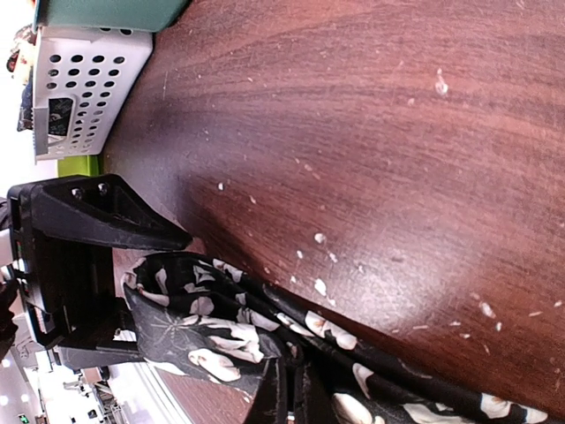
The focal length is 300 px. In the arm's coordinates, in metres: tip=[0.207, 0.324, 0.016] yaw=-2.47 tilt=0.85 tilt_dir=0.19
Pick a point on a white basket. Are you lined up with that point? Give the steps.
White basket: at (91, 66)
Where the gripper would land if it went straight down: (305, 363)
Error right in the image ≈ -0.148 m
Error up in the image ≈ 0.152 m
Image right, in the arm's axes = (cos(yaw), sin(yaw)) = (cos(-2.47), sin(-2.47)) = (-0.783, -0.622)
Image up, in the arm's axes = (-sin(yaw), cos(yaw)) = (0.622, -0.783)
Move = error right × image right + error up × image up = -0.148 × (-0.783, -0.622) + 0.152 × (0.622, -0.783) = (0.210, -0.027) m
New position = tip + move = (0.207, 0.324) + (0.210, -0.027) = (0.417, 0.297) m
Length of the move = √(0.210² + (-0.027)²) = 0.212 m
Lined up (within 0.02 m)? 0.212 ≥ 0.02, so no
